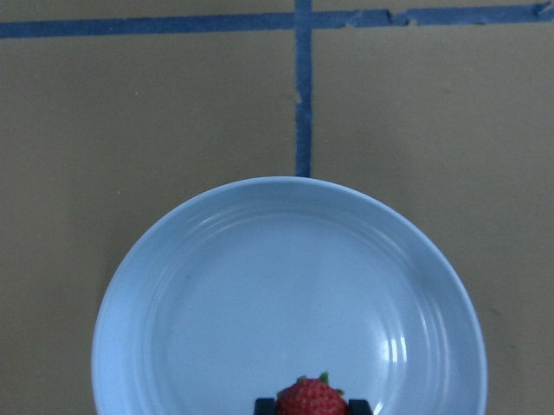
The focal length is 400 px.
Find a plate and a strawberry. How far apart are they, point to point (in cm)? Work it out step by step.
Plate: pixel (260, 285), depth: about 22.5 cm
Strawberry: pixel (310, 397), depth: about 15.2 cm
Offset across the image: about 3.6 cm
Depth offset = 22.5 - 15.2 = 7.3 cm
Straight-line distance = sqrt(offset across the image^2 + depth offset^2) = sqrt(3.6^2 + 7.3^2) = 8.1 cm
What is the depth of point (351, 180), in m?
0.23
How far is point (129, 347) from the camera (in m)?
0.22
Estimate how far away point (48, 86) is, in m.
0.24
